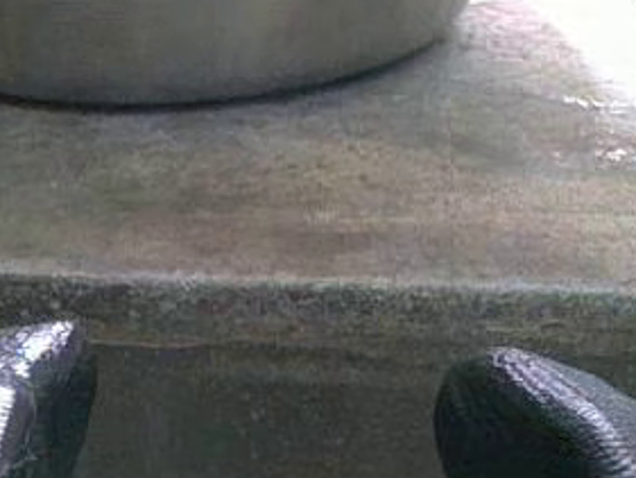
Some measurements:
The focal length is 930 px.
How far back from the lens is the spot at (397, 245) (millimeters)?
149 mm
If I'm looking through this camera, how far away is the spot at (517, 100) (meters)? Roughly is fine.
0.21 m
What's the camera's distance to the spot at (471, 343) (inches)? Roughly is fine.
6 in
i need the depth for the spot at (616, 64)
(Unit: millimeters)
229 mm
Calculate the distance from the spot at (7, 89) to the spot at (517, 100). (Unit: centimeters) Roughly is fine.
11 cm
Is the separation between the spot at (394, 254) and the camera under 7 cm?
No
